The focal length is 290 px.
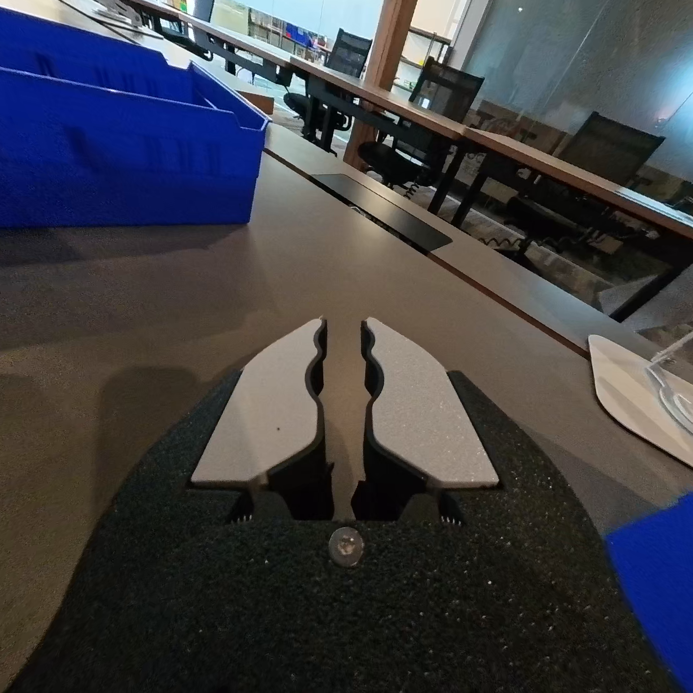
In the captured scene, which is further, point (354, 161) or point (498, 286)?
point (354, 161)

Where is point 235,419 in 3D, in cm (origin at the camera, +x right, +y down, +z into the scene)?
(-2.9, 1.9, 7.7)

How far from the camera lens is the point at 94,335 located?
0.181 m

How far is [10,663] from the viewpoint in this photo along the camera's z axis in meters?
0.094

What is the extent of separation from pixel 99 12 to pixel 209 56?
12.054 feet

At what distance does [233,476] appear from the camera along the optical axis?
0.063 metres

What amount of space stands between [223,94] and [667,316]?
2.251m

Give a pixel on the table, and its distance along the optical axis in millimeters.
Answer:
[187, 292], 230 millimeters

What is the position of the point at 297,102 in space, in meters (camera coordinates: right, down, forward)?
(-0.433, -2.160, 2.576)

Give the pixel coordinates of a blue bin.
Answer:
(123, 150)

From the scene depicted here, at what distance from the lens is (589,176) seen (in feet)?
4.783

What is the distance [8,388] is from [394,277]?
1.040 ft

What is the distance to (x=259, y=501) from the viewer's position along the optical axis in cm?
5.8

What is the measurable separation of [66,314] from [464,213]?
2042mm

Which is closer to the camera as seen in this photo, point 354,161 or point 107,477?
point 107,477

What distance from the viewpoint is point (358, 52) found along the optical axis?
8.426 feet

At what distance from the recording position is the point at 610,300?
1794 mm

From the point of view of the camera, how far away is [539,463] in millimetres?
65

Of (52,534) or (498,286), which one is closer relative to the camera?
(52,534)
